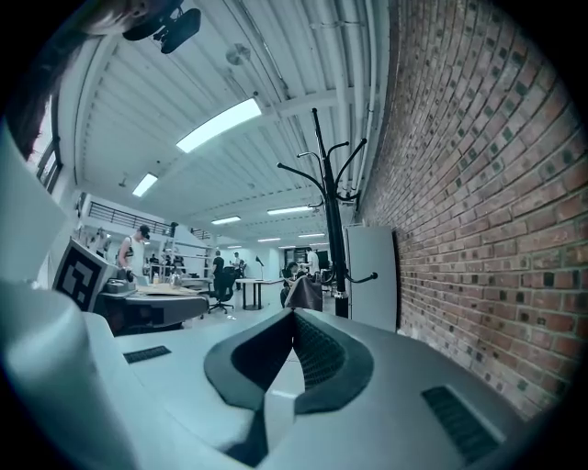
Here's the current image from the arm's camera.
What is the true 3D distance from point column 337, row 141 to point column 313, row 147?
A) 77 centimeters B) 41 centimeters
B

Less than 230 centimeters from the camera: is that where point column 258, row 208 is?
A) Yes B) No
B

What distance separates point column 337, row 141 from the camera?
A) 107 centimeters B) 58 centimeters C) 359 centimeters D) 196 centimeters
D

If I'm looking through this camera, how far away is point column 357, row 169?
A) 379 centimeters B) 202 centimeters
B

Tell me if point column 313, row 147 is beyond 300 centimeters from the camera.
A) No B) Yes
A

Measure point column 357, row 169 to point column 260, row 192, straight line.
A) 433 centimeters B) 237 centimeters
B

